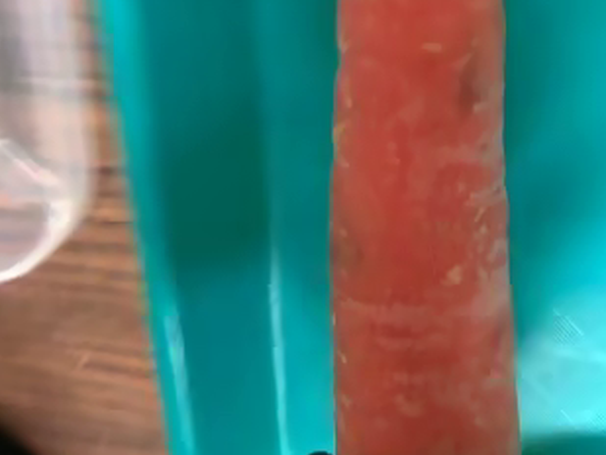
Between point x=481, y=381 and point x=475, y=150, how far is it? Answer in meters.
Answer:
Best guess: 0.028 m.
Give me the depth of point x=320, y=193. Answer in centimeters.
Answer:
It's roughly 10.6 cm from the lens.
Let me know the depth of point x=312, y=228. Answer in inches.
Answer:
4.3 in from the camera.
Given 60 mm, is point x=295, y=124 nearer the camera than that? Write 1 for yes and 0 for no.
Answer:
0
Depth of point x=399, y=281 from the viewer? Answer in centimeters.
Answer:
About 7.4 cm from the camera.
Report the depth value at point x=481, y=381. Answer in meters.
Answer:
It's roughly 0.073 m from the lens.
